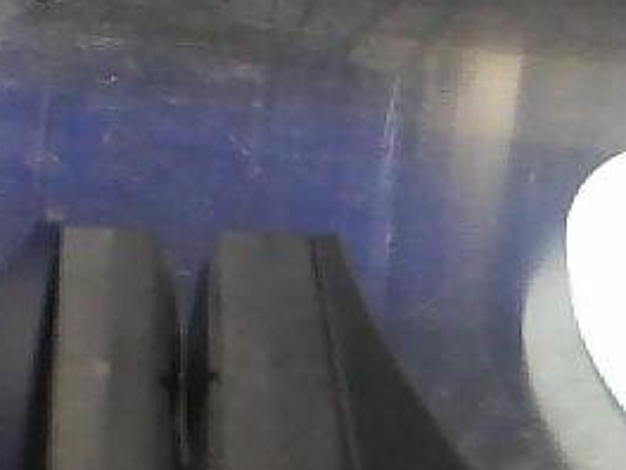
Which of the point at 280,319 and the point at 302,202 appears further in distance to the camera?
the point at 302,202

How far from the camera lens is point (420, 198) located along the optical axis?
1.453ft

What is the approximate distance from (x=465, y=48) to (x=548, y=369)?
0.585ft

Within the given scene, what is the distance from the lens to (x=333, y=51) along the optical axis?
500mm

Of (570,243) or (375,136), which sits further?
(375,136)

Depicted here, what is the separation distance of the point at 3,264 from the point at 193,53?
144 millimetres

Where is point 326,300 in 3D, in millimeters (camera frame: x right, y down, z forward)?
(1, 6, 104)

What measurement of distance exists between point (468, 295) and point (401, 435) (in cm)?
32.6

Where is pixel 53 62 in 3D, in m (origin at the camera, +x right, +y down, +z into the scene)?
(-0.101, -0.066, 0.449)

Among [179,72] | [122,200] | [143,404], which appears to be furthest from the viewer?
[179,72]

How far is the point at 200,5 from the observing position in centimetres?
50.1

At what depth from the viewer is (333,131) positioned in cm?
46.0

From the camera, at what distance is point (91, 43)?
0.464 metres

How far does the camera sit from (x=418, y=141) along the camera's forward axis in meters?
0.469

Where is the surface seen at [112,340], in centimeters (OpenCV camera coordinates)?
(-1.7, 0.9, 9.8)

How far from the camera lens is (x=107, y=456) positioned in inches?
3.45

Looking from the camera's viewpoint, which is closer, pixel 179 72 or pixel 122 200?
pixel 122 200

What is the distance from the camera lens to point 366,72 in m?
0.495

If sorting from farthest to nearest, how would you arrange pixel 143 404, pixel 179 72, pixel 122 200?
pixel 179 72, pixel 122 200, pixel 143 404

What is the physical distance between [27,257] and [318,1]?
432 mm

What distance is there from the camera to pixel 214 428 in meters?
0.088

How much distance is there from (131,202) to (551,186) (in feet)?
0.542

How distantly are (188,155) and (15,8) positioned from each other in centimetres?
10.8
